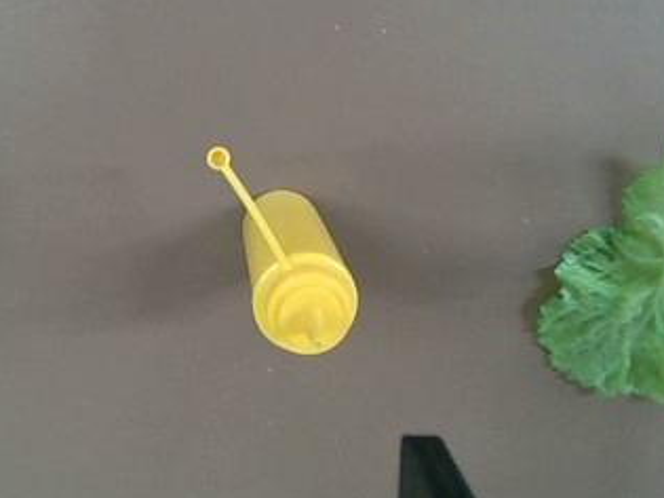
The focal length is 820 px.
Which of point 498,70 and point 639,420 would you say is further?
point 639,420

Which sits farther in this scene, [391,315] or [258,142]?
[391,315]

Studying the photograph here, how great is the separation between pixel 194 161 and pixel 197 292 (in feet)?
0.27

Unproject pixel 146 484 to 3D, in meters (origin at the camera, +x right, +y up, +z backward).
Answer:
(-0.122, -0.153, -0.541)

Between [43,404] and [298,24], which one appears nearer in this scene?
[298,24]

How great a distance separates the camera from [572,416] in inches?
22.46

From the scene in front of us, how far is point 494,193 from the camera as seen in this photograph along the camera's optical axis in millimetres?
521

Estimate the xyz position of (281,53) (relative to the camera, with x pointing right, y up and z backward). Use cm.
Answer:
(-3.0, 11.6, -47.7)

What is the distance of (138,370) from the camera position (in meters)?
0.52

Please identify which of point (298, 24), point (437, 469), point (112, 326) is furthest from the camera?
point (112, 326)

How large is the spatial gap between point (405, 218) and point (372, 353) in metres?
0.09

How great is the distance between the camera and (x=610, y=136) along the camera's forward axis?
0.52 meters

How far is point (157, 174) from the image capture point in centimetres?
48.6

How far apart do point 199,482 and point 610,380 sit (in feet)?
0.89

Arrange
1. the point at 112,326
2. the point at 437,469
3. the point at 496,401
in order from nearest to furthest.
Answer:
the point at 437,469, the point at 112,326, the point at 496,401

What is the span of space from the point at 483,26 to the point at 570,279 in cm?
16.4

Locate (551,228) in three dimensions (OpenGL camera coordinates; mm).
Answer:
(135, 14, -533)

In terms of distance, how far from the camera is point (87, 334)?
508mm

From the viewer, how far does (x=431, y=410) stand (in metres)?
0.56

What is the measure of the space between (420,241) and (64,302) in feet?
0.74

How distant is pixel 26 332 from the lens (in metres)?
0.50

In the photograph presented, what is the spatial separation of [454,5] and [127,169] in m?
0.22

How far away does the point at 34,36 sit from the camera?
0.45 meters
